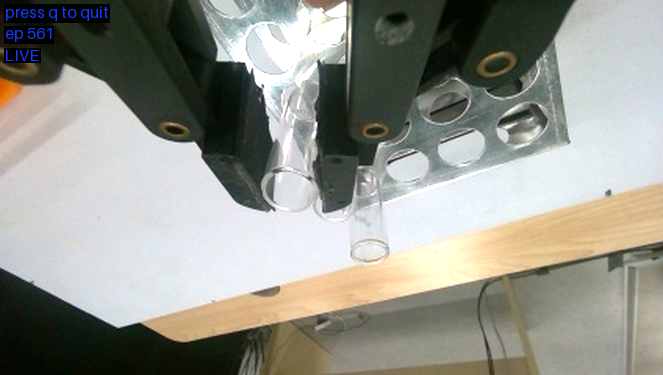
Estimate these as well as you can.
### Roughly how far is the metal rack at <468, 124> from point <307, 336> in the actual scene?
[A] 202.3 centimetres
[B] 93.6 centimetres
[A] 202.3 centimetres

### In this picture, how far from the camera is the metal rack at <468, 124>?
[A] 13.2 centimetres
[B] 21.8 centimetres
[A] 13.2 centimetres

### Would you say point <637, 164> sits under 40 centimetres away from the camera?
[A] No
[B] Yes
[B] Yes

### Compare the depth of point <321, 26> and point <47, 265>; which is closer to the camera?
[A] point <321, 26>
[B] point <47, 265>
[A] point <321, 26>

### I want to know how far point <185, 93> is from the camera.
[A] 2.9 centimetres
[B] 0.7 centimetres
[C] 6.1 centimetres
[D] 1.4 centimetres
[C] 6.1 centimetres

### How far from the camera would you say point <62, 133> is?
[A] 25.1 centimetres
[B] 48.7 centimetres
[A] 25.1 centimetres

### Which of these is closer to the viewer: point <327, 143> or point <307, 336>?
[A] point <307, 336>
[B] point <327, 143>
[B] point <327, 143>

